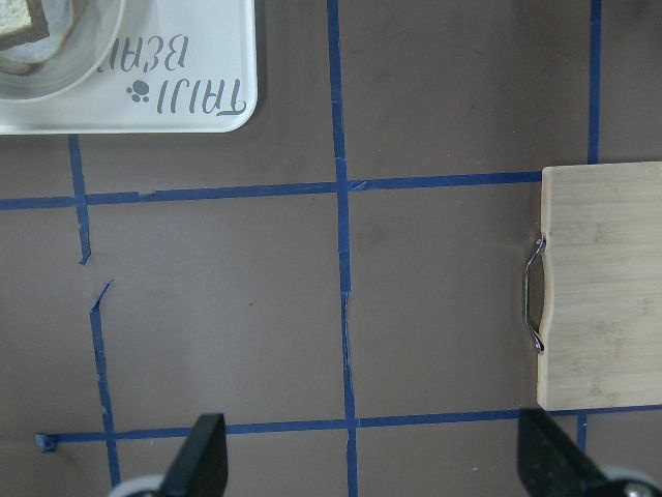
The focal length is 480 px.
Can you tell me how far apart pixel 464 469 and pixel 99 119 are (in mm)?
491

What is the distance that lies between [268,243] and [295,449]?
0.696 feet

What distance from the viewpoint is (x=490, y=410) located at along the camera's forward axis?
0.484 m

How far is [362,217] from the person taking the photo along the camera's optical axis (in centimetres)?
45.4

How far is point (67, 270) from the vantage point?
452 millimetres

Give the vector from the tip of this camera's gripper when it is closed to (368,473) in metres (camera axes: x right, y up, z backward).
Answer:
(0.025, -0.173, -0.333)

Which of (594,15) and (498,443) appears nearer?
(594,15)

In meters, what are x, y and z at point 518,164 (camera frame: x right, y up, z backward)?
(0.173, 0.079, -0.448)

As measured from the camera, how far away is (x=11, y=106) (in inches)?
16.99

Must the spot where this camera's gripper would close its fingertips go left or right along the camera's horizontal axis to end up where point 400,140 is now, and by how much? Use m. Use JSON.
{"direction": "right", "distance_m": 0.051}

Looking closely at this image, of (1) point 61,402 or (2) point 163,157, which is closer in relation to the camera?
(2) point 163,157

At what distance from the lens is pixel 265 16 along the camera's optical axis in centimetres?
42.6

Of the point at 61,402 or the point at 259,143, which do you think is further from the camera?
the point at 61,402

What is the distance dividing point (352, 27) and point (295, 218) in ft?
0.586

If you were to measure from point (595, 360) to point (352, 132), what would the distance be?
0.319 meters

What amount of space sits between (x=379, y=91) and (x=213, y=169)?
16.7cm

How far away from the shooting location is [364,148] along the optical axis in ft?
1.457

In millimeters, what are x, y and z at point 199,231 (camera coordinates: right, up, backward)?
(-126, 16, -452)

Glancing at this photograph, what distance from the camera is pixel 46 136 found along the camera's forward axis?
1.435ft

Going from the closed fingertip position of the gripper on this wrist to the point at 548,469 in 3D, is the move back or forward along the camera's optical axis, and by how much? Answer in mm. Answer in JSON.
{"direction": "back", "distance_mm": 36}

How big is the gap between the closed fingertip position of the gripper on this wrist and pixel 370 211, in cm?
30.8

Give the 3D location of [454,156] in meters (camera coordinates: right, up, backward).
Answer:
(0.113, 0.085, -0.446)

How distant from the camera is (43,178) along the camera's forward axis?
442 millimetres

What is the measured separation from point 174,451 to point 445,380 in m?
0.282

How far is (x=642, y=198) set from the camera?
43.8 cm
